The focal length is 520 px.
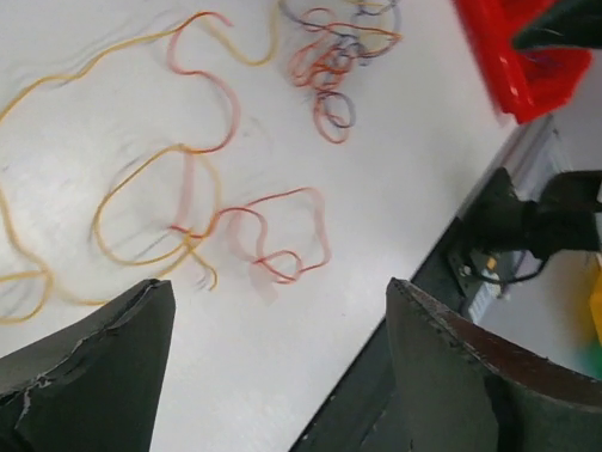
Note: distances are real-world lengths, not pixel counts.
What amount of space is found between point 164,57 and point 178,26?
3.0 cm

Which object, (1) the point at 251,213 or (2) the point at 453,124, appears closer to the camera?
(1) the point at 251,213

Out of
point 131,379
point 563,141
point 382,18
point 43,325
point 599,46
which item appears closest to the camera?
point 131,379

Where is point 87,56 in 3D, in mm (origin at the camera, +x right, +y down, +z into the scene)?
(-146, -115, 342)

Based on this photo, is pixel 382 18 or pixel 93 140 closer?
pixel 93 140

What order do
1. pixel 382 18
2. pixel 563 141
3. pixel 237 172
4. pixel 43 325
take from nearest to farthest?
pixel 43 325 → pixel 237 172 → pixel 382 18 → pixel 563 141

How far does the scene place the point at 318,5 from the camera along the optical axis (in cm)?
49.7

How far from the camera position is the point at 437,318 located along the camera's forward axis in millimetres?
108

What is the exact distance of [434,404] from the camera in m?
0.103

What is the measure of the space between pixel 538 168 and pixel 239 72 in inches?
22.54

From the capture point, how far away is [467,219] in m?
0.655

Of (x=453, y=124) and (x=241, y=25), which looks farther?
(x=453, y=124)

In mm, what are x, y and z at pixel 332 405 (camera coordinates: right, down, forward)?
(28, 166, 480)

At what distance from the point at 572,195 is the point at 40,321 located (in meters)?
0.545

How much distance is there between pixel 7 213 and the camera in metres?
0.303

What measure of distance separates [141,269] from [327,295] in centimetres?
18.7

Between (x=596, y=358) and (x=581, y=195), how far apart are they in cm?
51.1

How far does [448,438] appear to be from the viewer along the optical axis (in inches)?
3.73

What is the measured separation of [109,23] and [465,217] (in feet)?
1.553

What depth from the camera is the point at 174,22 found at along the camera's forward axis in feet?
1.277

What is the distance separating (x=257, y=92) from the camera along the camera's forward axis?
44.0 cm

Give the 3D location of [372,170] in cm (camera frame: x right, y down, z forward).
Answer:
(7.2, -5.9, 53.7)

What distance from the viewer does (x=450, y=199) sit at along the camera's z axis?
2.089 ft
